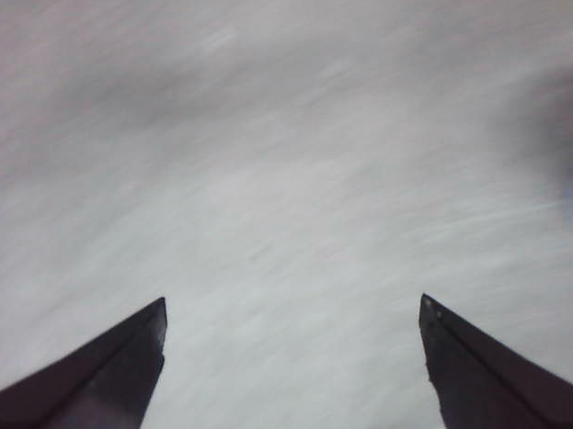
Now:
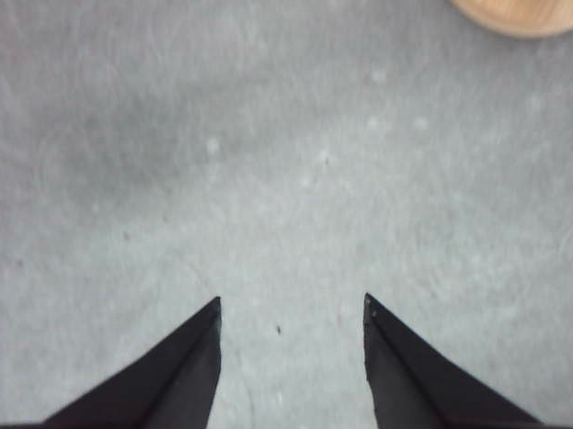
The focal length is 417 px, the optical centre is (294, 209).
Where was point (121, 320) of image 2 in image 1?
[88, 230]
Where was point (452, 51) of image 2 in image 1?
out of view
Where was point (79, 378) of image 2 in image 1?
[37, 287]
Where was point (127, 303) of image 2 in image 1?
[95, 213]
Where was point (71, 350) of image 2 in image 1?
[30, 256]
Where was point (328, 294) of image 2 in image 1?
[311, 226]
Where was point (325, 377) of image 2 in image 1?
[298, 310]
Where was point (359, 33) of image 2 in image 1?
out of view
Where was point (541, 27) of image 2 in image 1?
out of view
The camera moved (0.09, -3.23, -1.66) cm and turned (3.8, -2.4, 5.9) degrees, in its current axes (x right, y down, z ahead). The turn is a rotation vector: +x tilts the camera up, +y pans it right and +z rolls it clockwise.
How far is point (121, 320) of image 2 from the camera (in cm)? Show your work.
Same point in image 1: (88, 230)
Lens distortion: small
With the camera's turn undone = (88, 230) rotated by (-3.8, 2.4, -5.9) degrees = (112, 277)
Disparity in y = 277 − 320 = -43 px
Pixels from centre = 277 − 209 = 68 px
Depth = (focal length × move down − pixels from centre × move ahead) / disparity = (417 × (-3.23) − 68 × (-1.66)) / (-43) = (-1346.91 − (-112.88)) / (-43) = -1234.03 / (-43) = 28.7 cm
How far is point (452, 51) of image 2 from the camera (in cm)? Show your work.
Same point in image 1: out of view, so can't triangulate
Depth by eye ≈ 29.7 cm
